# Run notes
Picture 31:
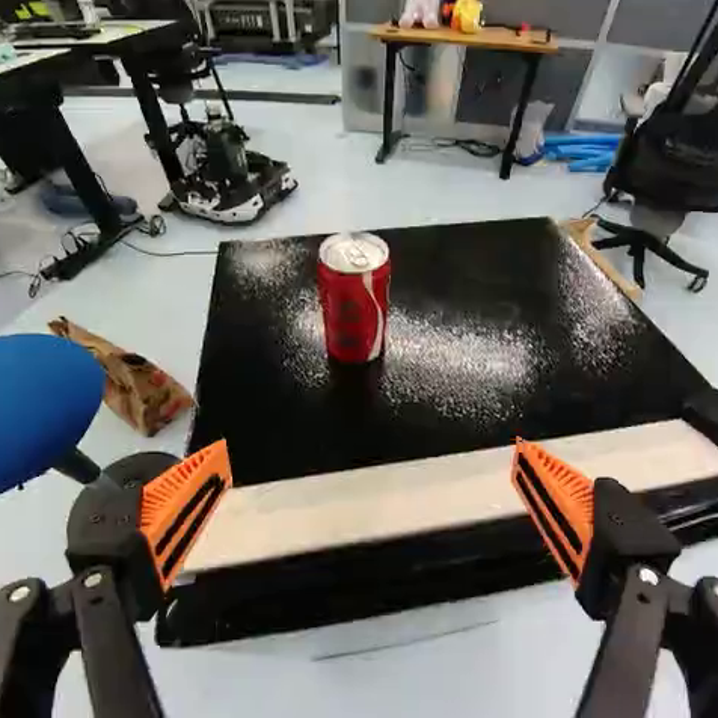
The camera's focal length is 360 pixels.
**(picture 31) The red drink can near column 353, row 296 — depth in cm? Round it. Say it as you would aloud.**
Twenty-nine centimetres.

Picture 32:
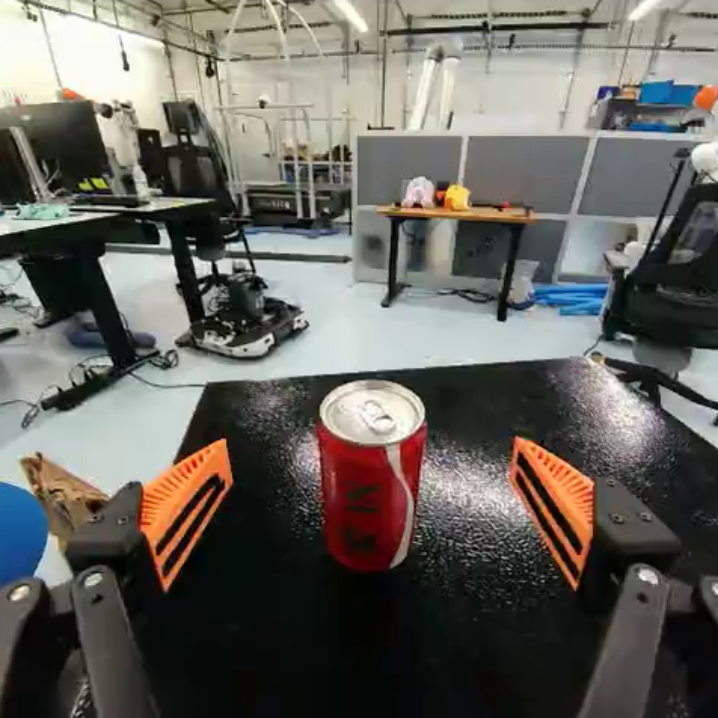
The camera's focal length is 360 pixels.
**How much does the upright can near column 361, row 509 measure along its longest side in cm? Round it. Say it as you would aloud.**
Eleven centimetres.

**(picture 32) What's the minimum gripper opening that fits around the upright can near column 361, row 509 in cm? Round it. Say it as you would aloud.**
Five centimetres.

